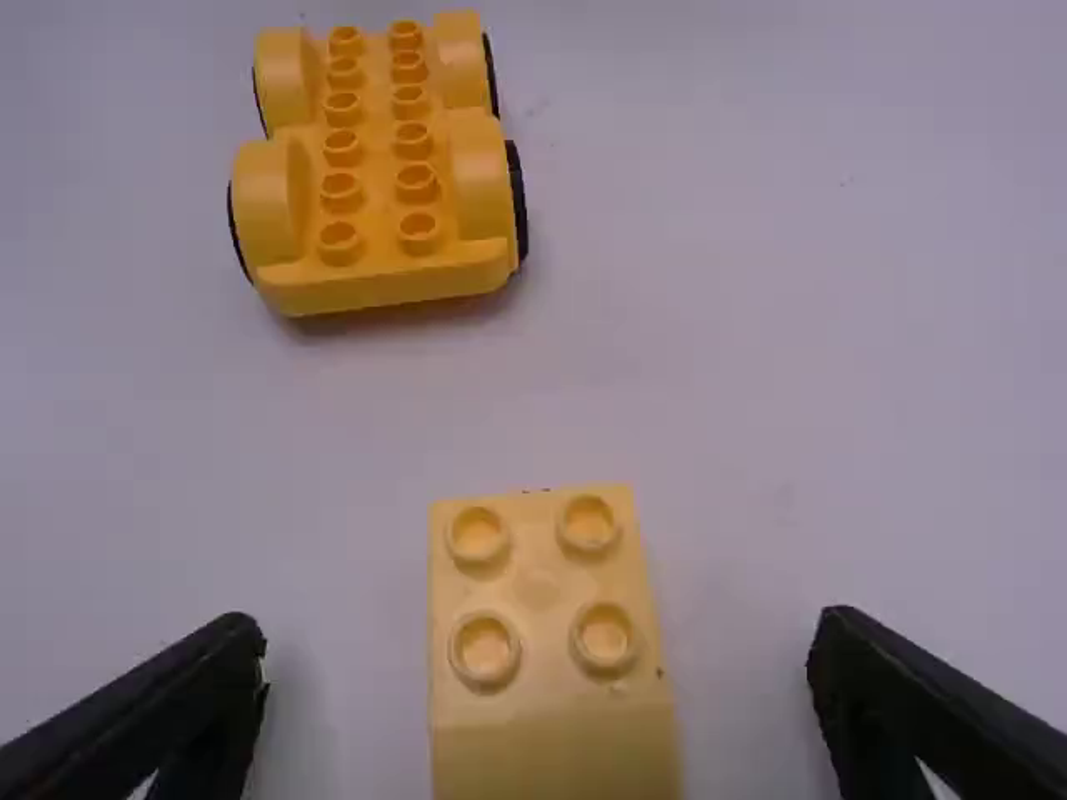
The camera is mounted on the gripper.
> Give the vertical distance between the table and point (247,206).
about 0.030m
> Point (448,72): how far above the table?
about 0.028m
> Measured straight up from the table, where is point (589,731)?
about 0.021m
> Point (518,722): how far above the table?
about 0.022m
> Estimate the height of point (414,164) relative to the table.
about 0.026m
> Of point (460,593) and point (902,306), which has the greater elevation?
point (460,593)
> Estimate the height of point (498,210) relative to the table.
about 0.025m
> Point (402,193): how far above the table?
about 0.025m
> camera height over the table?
about 0.115m
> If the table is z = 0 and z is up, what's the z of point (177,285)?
about 0.000m
